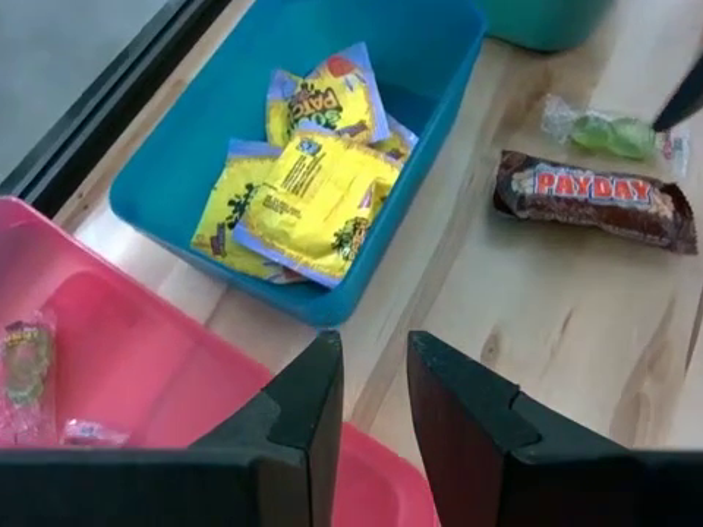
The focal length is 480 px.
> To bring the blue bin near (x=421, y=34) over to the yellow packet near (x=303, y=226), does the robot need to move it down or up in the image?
down
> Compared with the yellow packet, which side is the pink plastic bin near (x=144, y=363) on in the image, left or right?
left
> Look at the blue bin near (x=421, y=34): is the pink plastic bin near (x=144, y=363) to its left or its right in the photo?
left
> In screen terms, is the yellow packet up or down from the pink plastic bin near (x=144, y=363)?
up
